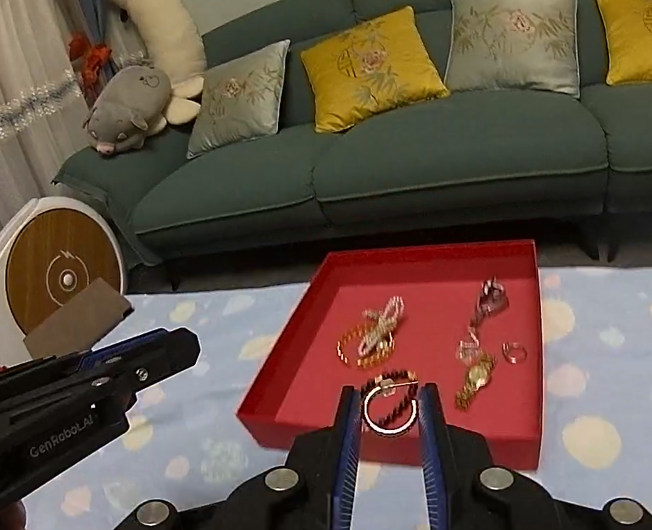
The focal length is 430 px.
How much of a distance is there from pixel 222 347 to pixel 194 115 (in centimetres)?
133.6

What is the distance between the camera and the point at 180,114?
1.554 metres

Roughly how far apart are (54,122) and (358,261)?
1632 mm

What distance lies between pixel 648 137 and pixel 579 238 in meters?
0.412

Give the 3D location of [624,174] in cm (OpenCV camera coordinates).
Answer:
(63.4, -20.8, 74.4)

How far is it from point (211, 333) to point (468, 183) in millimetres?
638

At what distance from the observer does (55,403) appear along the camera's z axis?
0.110 meters

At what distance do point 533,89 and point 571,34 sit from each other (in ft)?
0.752

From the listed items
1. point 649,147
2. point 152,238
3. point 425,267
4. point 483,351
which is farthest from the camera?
point 152,238

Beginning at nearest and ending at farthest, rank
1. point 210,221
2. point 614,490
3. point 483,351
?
point 614,490 < point 483,351 < point 210,221

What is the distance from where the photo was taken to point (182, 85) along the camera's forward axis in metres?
1.647

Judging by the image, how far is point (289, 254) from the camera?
1518 mm

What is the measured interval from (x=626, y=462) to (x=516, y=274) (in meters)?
0.244

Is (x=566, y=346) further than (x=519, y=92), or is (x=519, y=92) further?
(x=519, y=92)

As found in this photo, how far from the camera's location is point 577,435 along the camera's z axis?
0.262 m

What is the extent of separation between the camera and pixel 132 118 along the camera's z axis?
131.2cm

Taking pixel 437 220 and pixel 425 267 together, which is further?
pixel 437 220

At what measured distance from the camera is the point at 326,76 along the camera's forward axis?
130.3 cm

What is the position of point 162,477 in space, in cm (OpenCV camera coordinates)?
(-16.8, 20.4, 36.3)

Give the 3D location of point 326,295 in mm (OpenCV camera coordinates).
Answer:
(1, 35, 499)

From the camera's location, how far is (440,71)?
123.0 cm

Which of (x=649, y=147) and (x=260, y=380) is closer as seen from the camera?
(x=260, y=380)

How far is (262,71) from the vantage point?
4.638ft
